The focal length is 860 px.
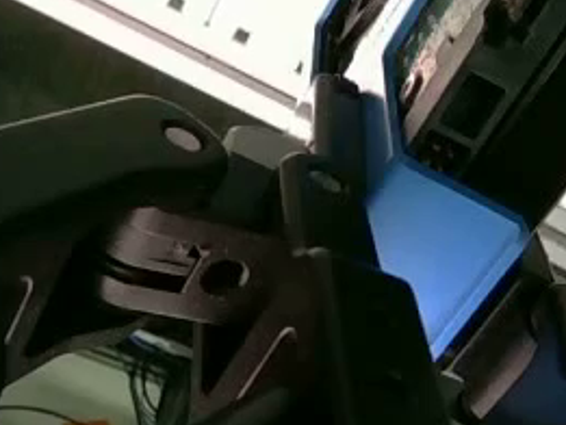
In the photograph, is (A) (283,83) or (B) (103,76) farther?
(B) (103,76)

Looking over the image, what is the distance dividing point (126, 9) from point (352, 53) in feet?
1.03

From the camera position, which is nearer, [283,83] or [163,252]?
[163,252]

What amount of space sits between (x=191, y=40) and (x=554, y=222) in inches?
9.71

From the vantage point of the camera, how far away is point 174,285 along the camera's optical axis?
0.11m

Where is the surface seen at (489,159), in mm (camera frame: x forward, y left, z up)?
(132, -32, 8)

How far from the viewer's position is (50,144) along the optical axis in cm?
10.0

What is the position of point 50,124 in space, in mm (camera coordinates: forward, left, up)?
(103, 27, 10)

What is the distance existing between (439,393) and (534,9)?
0.208 feet

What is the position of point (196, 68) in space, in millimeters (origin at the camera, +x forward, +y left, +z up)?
(499, 49, 82)

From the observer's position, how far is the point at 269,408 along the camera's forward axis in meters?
0.08

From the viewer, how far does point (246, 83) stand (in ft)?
1.65

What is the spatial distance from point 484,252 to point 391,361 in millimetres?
51

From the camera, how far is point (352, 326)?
3.52 inches

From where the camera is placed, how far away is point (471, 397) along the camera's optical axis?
0.419 ft

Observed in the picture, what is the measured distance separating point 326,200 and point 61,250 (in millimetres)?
36

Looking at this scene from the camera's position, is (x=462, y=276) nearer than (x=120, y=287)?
No

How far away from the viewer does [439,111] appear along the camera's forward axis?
0.13 m

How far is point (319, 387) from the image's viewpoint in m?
0.08

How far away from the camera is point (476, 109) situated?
0.13 m

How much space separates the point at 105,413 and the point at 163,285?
149.0cm

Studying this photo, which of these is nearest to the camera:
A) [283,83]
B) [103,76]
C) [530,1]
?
[530,1]

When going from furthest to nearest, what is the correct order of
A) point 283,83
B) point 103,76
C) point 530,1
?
1. point 103,76
2. point 283,83
3. point 530,1
